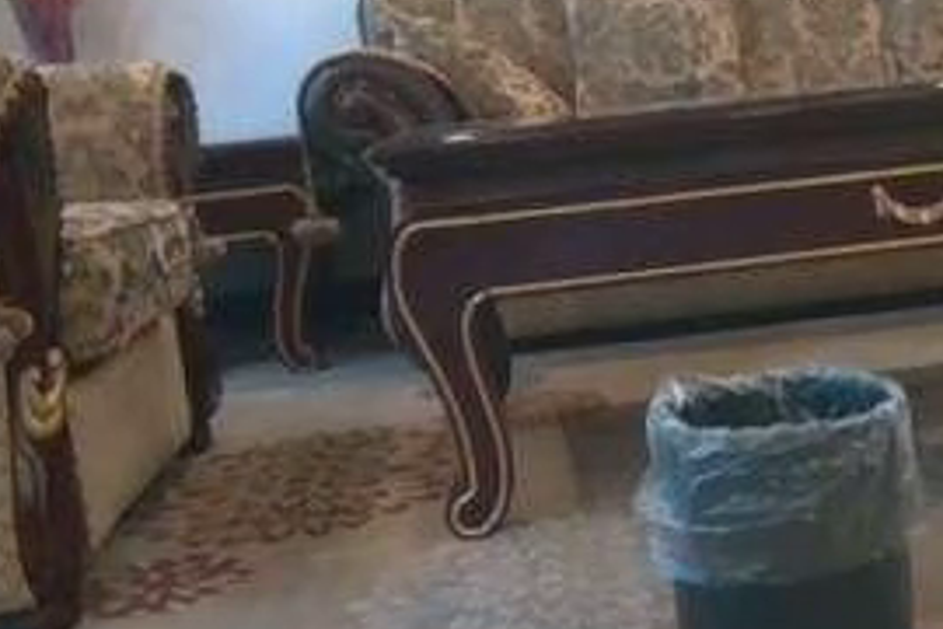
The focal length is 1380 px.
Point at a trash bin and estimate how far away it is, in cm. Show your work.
Location: (777, 504)
Edges: (652, 549), (907, 545)
Size in the image = sqrt((907 - 652)**2 + (549 - 545)**2) = 255 px
True size ~ 21.7 cm
Depth = focal length * true size / size in the image = 1380 * 21.7 / 255 = 117.4 cm
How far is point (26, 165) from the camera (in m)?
1.489
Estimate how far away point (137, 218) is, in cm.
190.3
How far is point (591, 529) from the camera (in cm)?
175.9
